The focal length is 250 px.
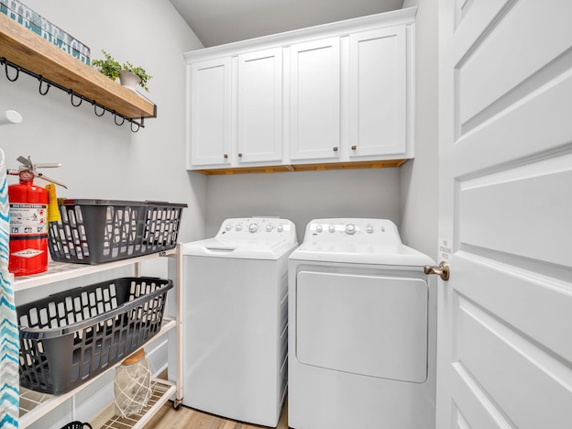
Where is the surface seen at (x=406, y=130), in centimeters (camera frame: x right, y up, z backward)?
(82, 57, -169)

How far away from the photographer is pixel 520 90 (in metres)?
0.55

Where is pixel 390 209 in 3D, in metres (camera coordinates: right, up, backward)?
(0.88, 0.04, -2.09)

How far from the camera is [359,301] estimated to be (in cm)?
123

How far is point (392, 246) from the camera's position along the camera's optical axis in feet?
5.27

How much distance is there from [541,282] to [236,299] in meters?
1.23

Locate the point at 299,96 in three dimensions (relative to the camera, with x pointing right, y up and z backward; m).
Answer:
(0.10, 0.90, -1.89)

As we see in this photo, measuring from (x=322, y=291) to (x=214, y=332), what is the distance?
676 mm

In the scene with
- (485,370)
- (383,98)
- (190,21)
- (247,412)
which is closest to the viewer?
(485,370)

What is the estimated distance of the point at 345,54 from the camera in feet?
5.88

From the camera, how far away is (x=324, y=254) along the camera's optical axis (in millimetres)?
1286

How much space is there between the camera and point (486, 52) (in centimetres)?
65

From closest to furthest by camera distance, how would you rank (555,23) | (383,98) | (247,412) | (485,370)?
(555,23)
(485,370)
(247,412)
(383,98)

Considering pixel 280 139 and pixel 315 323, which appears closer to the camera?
pixel 315 323

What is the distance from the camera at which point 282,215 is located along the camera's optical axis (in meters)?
2.31

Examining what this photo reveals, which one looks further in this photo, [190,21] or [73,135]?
[190,21]

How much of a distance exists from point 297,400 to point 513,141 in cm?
147

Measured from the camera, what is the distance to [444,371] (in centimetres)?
87

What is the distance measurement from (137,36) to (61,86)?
0.75 metres

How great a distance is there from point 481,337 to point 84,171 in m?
1.78

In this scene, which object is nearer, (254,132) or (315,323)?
(315,323)

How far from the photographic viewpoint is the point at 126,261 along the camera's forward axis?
1.04 meters

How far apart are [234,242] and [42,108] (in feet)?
3.96
